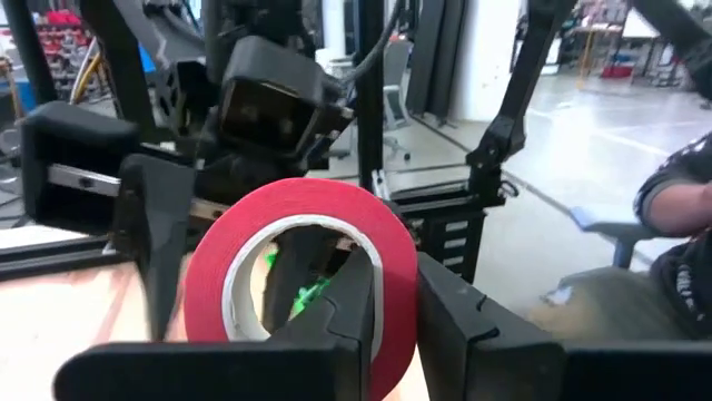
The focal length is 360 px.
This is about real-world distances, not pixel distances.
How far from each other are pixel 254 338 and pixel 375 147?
53.1 centimetres

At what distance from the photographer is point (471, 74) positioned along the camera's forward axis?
3528 mm

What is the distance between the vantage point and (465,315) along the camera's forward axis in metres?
0.07

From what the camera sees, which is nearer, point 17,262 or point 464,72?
point 17,262

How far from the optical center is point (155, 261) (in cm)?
15.3

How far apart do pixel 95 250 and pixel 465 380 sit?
71.5 centimetres

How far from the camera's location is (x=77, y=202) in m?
0.18

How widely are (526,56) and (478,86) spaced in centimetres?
311.6

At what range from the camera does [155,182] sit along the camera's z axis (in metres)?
0.17

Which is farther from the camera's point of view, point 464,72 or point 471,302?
point 464,72

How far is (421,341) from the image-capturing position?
0.292ft

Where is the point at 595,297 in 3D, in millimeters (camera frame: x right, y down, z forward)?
(532, 210, 802)

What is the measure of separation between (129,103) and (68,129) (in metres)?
0.34

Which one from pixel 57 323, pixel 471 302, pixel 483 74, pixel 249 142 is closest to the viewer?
pixel 471 302

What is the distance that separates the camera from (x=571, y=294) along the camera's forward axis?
0.83 meters

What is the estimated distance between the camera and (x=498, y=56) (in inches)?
133.38

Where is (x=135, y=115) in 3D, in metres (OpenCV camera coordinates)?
(-0.291, -0.116, 0.463)
